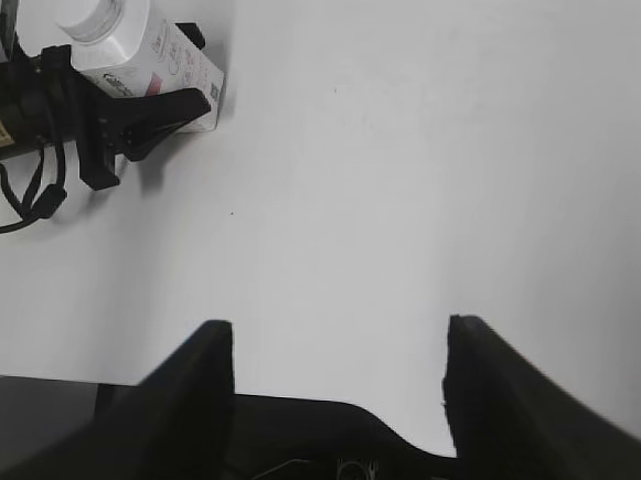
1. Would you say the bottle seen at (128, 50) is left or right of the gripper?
left
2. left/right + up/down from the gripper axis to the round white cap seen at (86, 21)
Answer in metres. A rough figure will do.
left by 0.15 metres; up by 0.06 metres
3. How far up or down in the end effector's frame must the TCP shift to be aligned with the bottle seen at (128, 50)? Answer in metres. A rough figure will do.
up by 0.04 metres
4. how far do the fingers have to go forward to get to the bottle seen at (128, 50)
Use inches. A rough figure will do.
~11 inches
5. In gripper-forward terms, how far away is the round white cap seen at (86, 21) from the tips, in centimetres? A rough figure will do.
~27 centimetres
